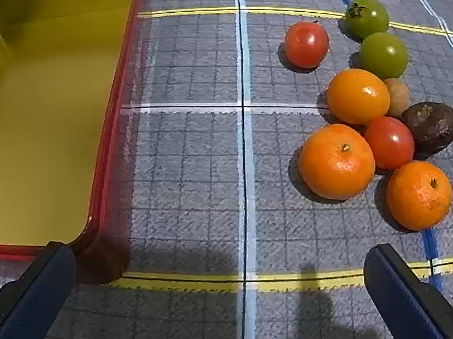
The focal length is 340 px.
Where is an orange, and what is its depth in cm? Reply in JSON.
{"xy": [336, 163], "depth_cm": 15.8}
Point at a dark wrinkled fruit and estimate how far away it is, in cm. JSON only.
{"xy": [432, 123], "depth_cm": 17.5}
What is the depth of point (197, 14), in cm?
27.7
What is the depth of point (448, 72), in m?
0.240
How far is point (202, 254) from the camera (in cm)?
16.3
